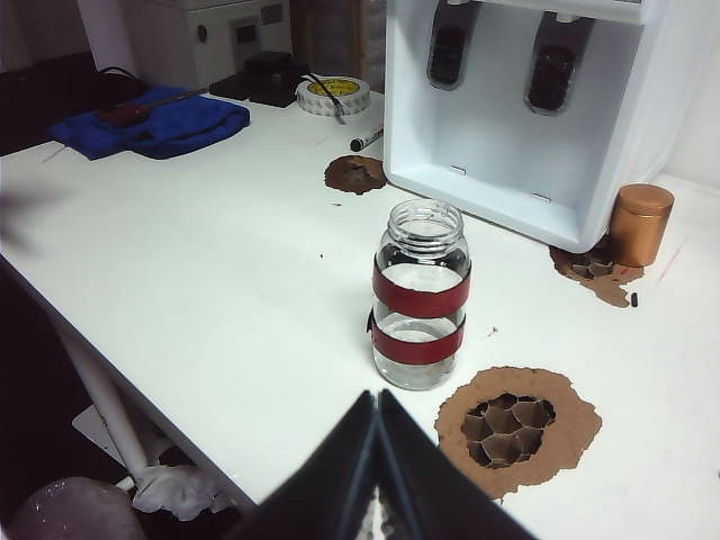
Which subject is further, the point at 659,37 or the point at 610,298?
the point at 610,298

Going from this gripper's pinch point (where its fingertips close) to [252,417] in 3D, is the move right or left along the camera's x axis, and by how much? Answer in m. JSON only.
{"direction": "left", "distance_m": 0.070}

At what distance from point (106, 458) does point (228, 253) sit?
999 mm

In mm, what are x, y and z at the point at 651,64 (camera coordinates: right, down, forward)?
(214, -153, 385)

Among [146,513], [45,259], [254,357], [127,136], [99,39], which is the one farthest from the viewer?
[99,39]

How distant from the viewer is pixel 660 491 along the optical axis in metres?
0.31

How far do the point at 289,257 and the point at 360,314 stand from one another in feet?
0.36

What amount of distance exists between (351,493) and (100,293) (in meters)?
0.46

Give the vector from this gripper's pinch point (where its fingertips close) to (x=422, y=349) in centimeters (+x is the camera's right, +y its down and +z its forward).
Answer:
(4.6, 1.6, 24.0)

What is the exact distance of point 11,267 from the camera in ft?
1.65

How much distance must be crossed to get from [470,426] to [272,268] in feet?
0.79

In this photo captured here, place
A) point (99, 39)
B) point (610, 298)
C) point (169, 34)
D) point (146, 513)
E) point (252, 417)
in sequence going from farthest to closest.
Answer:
point (99, 39)
point (169, 34)
point (146, 513)
point (610, 298)
point (252, 417)

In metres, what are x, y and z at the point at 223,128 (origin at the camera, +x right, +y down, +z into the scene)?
(-0.203, -0.198, 0.726)

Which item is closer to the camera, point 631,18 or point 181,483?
point 631,18

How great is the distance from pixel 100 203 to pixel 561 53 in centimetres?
50.5

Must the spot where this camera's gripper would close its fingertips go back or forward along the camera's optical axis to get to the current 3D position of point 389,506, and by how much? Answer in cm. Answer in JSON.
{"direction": "back", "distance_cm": 2.8}

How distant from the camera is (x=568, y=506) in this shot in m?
0.30

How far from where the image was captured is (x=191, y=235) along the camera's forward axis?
0.53 meters

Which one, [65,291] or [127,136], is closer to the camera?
[65,291]

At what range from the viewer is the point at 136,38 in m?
2.06

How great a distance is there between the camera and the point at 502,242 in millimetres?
521

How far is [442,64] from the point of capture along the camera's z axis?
0.49 meters

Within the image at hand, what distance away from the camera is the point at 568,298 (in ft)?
1.48

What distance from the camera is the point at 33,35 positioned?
3.10 meters

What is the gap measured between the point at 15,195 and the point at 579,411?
25.42 inches

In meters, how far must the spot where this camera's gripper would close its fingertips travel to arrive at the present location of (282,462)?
0.25

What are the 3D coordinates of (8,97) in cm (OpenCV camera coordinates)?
(-181.4, -87.0, 259.0)
